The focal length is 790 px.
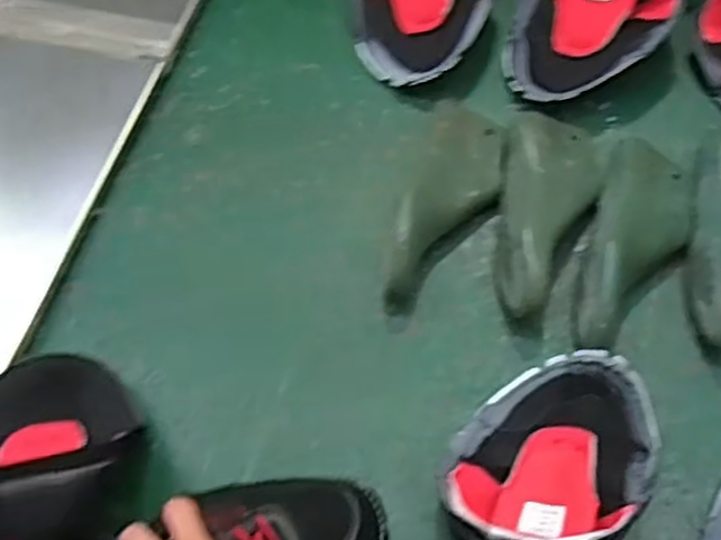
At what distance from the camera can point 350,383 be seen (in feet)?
2.41

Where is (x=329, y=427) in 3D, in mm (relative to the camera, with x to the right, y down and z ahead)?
(-27, 141, 720)

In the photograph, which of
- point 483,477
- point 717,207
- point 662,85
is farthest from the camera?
point 662,85

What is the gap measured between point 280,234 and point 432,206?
17.2 centimetres

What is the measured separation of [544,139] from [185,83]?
1.339 feet

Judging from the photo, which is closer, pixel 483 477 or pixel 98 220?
pixel 483 477

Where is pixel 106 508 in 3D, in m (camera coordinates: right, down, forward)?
(-0.208, 0.196, 0.672)

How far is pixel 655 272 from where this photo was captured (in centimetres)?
72.6

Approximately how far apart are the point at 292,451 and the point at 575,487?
24.9 cm

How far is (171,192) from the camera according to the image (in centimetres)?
83.4

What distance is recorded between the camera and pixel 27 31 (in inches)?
36.87

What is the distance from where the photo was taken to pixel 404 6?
891 millimetres

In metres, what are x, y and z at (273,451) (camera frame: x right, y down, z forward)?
(-0.076, 0.161, 0.715)

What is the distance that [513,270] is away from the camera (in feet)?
2.28

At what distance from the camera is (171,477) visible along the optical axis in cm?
70.3

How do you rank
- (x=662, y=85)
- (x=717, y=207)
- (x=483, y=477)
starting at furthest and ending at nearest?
(x=662, y=85)
(x=717, y=207)
(x=483, y=477)

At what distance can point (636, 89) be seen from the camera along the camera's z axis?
0.82 metres

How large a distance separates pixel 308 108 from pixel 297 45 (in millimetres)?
88

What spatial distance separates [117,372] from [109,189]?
204 millimetres

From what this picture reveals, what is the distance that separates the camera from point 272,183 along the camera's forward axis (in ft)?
2.75

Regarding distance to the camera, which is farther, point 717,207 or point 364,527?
point 717,207

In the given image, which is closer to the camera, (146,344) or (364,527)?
(364,527)

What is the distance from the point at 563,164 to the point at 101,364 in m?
0.47
